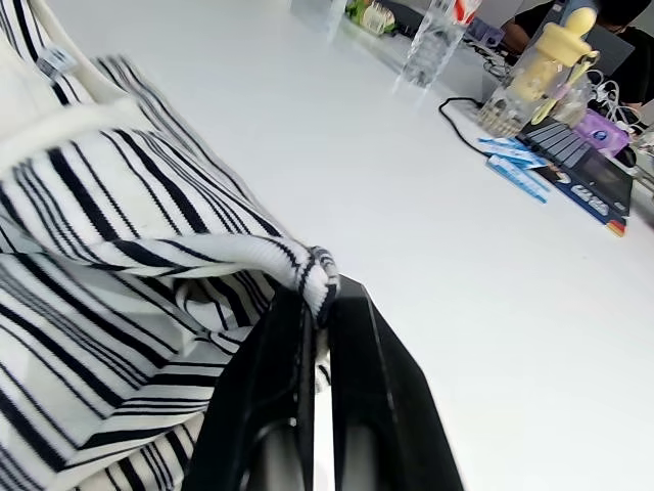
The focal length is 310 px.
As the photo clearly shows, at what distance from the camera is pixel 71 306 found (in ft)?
0.40

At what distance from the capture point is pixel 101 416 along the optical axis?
4.35 inches

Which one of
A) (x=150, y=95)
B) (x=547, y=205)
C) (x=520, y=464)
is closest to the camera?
(x=520, y=464)

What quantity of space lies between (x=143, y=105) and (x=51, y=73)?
0.06 meters

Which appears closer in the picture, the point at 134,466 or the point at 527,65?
the point at 134,466

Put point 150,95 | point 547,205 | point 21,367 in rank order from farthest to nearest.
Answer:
1. point 547,205
2. point 150,95
3. point 21,367

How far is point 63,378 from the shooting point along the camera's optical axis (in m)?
0.11

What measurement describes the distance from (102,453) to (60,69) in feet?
0.77

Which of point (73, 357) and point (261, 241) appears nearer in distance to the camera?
point (261, 241)

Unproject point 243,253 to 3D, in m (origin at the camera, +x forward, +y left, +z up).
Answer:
(0.086, 0.023, 0.003)

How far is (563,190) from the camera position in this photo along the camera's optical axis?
525mm

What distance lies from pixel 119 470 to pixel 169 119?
23.7 centimetres

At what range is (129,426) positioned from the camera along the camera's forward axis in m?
0.11

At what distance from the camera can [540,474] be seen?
189mm

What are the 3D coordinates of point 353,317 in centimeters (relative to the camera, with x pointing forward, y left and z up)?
(7.1, -0.6, -1.3)

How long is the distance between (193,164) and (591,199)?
64.7cm

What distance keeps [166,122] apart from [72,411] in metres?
0.21

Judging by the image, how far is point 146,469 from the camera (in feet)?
0.36

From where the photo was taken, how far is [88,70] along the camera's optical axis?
21.3cm

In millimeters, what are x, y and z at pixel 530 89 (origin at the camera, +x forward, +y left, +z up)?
(518, -342, 289)

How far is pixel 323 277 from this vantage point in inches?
3.00

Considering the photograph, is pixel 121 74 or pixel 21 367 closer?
pixel 21 367
